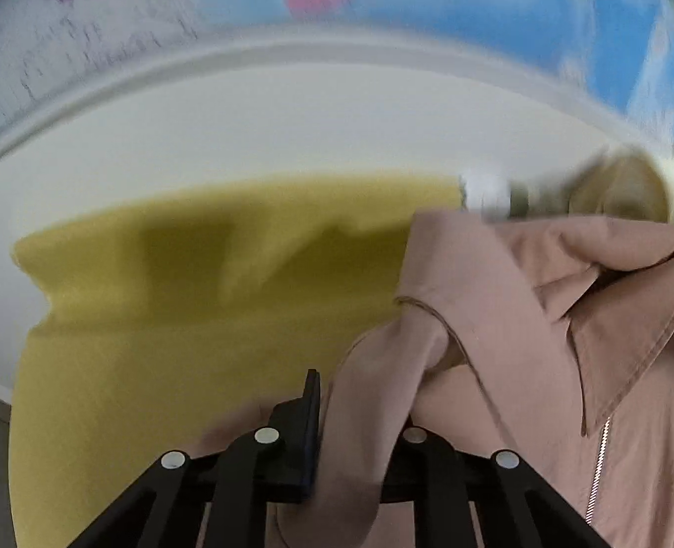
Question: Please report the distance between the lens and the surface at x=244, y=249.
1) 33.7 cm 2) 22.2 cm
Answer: 2

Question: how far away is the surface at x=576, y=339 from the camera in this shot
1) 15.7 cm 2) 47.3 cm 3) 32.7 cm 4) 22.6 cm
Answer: 1

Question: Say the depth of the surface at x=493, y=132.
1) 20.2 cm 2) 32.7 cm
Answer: 1

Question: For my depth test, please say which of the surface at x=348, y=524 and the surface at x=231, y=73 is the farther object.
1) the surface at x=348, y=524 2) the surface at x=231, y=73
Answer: 2

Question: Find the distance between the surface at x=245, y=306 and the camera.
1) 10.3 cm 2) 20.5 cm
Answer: 2

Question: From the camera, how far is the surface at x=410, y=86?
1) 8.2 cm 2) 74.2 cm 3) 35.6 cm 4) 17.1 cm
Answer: 4

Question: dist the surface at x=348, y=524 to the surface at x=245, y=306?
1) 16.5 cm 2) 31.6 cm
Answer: 1

